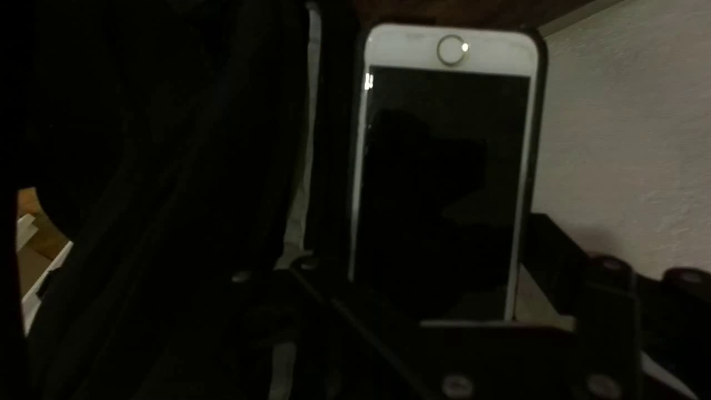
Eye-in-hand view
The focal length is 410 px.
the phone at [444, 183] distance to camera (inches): 5.9
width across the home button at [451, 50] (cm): 1.1
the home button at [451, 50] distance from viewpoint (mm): 140
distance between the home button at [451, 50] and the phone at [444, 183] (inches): 1.8
